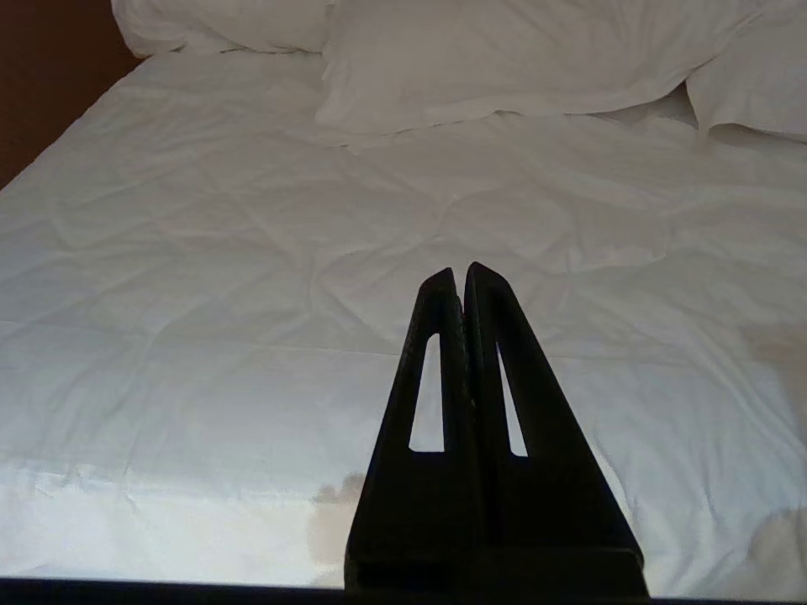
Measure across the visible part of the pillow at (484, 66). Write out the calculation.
True size ≈ 60.4 cm
Edges: (327, 66), (696, 66)
Size in the image = 696 - 327 = 369 px
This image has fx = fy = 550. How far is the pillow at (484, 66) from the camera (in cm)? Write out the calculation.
Depth = focal length * true size / size in the image = 550 * 60.4 / 369 = 90.0 cm
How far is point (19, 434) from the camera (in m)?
0.519
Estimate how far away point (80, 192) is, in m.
0.775
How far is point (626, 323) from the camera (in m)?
0.581
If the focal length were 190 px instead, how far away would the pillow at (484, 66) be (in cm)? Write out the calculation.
Depth = focal length * true size / size in the image = 190 * 60.4 / 369 = 31.1 cm
